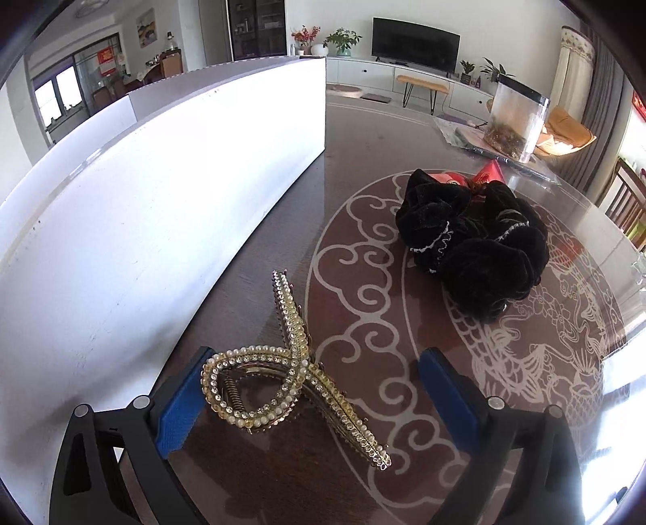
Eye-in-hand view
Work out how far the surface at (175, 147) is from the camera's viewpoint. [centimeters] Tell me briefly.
The range from the camera to the surface at (175, 147) is 7.5 centimetres.
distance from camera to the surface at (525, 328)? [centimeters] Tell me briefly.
The surface at (525, 328) is at a depth of 11.7 centimetres.
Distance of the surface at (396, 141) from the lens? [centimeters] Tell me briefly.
Measured from the camera, the surface at (396, 141) is 24.5 centimetres away.
